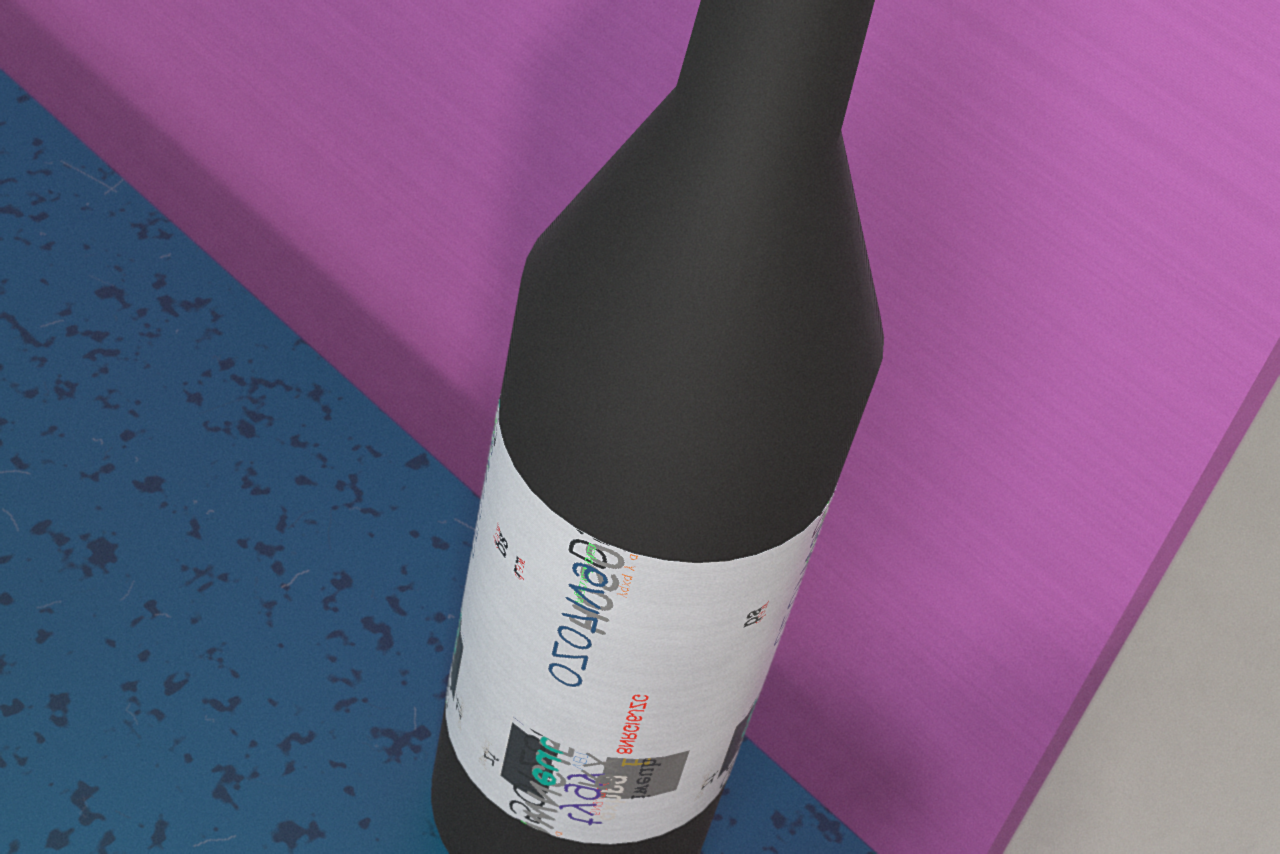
How much farther from the camera is pixel x=218, y=468 than pixel x=494, y=574 in cm? No need to be exact. Format: JSON
=> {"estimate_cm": 16}
Pixel x=497, y=334 is how far from the camera in cm? No need to be exact. Format: JSON
=> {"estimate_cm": 69}
Say which is nearer to the lens: pixel x=560, y=450 or pixel x=324, y=829. Format: JSON
=> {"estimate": "pixel x=560, y=450"}
distance from camera to pixel x=627, y=437 in cm? No need to be exact. Format: JSON
=> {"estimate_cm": 39}
Give the depth of pixel x=1086, y=323 relative to the camera. Report lengths in cm. No need to be exact. Format: JSON
=> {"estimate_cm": 50}
Pixel x=324, y=829 is how far from pixel x=627, y=437 in cm? No need to be exact. Format: JSON
=> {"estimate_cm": 19}
How far would I have to move to get from pixel x=494, y=574 to pixel x=497, y=334 in a straight line in cm? No need to be exact. Format: JSON
=> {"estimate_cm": 25}
